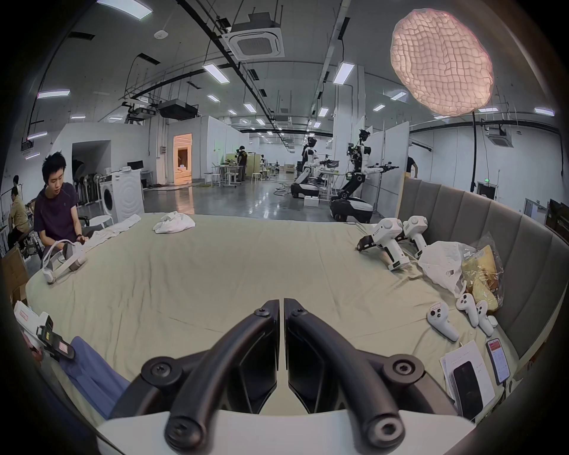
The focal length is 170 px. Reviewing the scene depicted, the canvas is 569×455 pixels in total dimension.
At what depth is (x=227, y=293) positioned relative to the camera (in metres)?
0.420

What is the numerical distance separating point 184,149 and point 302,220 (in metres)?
6.759

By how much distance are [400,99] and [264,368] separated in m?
8.481

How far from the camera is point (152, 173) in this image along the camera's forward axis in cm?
545.9

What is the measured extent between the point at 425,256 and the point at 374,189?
324.5cm

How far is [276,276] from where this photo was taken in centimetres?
51.1

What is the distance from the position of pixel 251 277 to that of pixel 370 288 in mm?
375

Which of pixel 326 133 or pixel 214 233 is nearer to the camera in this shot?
pixel 214 233

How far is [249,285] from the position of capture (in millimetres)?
463

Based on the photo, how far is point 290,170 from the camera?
6650 millimetres

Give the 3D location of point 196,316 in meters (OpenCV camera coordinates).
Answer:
(-0.208, 0.209, 0.328)

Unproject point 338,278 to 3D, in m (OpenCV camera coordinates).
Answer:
(0.173, 0.162, 0.513)

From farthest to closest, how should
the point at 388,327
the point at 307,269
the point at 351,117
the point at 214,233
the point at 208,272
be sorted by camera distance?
the point at 351,117, the point at 214,233, the point at 307,269, the point at 208,272, the point at 388,327

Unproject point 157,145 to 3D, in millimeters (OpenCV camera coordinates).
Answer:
(-5351, -3451, 5196)

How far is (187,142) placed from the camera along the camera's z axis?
5.922 metres

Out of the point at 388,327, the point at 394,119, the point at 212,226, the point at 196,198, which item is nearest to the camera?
the point at 388,327

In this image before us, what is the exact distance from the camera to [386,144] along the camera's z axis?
8.603 ft

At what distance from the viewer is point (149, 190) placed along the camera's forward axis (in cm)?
511.5

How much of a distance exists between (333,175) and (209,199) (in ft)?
10.600

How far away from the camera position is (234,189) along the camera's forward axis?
5104 millimetres

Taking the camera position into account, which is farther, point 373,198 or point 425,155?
point 425,155

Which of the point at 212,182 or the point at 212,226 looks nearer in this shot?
the point at 212,226

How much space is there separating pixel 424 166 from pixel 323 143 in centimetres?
533.1
